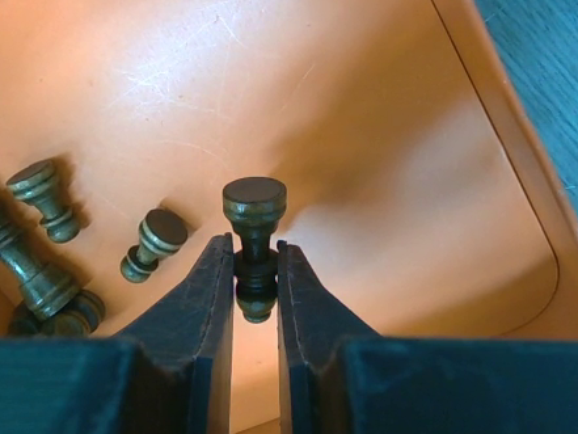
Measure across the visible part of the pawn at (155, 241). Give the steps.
Physical span ≈ 2.9 cm
Opposite edges: (127, 279), (175, 215)
Span in pixels = √((175 - 127)² + (279 - 215)²) = 80 px
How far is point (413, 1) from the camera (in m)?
0.142
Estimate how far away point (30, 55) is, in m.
0.161
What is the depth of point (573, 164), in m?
0.155
